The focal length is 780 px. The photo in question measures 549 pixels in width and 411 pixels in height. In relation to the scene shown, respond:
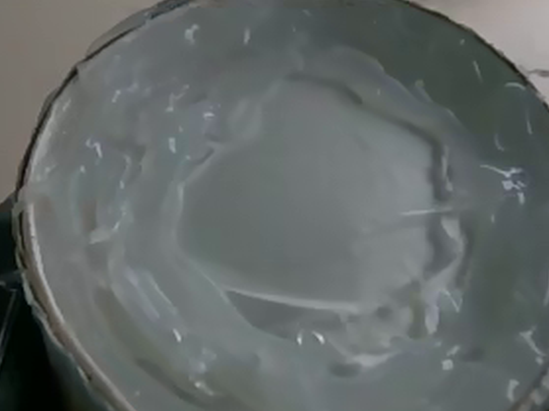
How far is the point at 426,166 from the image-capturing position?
7.4cm

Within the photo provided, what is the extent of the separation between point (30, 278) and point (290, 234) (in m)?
0.02

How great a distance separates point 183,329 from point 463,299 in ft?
0.08

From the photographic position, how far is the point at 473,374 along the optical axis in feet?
0.21

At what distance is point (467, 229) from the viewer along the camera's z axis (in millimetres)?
71

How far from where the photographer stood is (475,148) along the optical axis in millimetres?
74

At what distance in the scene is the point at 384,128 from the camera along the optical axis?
76 mm

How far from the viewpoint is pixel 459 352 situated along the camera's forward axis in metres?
0.07

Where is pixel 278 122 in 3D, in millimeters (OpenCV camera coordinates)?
(0, -8, 75)

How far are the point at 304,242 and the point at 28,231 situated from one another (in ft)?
0.08

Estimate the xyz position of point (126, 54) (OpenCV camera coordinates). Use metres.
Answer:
(-0.014, -0.015, 0.074)

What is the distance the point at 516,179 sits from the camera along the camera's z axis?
7.2 centimetres

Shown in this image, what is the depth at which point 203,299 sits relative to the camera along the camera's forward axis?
0.220ft

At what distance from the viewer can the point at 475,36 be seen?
3.07 inches

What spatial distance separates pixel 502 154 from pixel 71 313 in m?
0.04

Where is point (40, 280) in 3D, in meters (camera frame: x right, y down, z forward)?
(-0.019, 0.006, 0.064)
